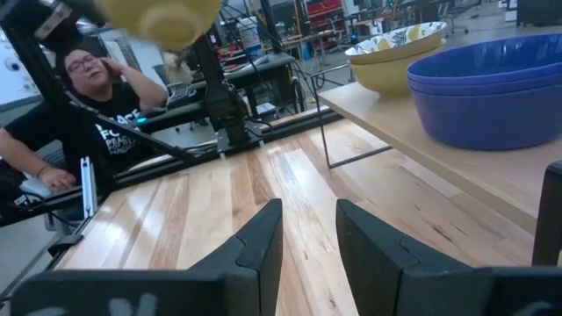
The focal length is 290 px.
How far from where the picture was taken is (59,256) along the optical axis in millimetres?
524

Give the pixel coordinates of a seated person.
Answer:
(83, 96)

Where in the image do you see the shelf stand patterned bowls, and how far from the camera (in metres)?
[396,53], 0.313 metres

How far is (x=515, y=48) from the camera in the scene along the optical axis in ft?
0.797

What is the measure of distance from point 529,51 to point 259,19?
157.2cm

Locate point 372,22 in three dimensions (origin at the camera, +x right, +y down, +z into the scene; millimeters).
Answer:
(1233, -1871, 3834)

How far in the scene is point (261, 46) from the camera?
5.393 feet

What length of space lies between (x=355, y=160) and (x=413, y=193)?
16.2 cm

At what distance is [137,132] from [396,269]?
2.520ft

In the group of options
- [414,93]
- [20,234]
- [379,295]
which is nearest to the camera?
[379,295]

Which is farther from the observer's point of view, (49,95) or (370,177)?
(49,95)

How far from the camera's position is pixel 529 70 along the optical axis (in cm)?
16.2

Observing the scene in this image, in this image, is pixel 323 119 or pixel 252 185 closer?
pixel 252 185

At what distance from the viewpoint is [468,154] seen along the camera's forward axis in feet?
0.685

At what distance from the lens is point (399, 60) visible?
1.034 ft

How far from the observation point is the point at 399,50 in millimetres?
309

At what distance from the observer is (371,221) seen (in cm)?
8.4

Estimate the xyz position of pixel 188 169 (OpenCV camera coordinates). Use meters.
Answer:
(-0.250, 0.026, 0.761)

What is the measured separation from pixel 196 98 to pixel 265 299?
1320 mm
